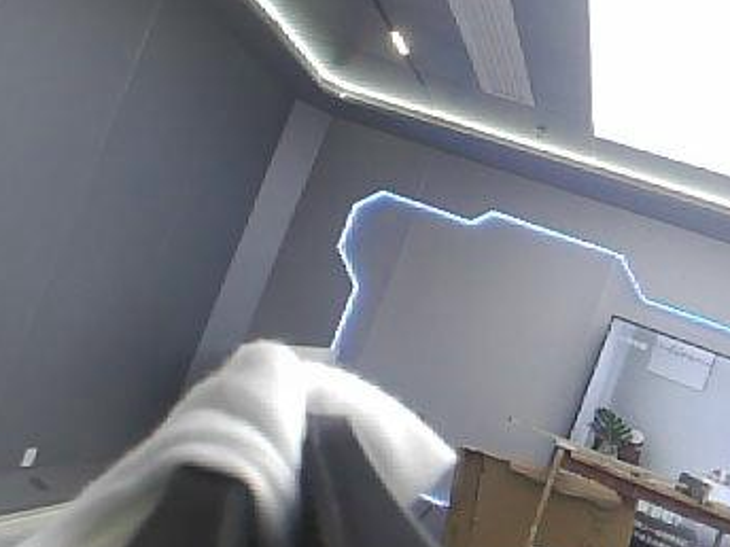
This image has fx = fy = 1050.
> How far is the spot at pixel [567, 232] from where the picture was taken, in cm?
733.0
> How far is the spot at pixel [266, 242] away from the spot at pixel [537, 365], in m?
2.137
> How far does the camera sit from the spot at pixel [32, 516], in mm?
5278
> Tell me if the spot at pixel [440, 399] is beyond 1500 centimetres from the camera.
No.
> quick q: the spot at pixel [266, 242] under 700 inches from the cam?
Yes.
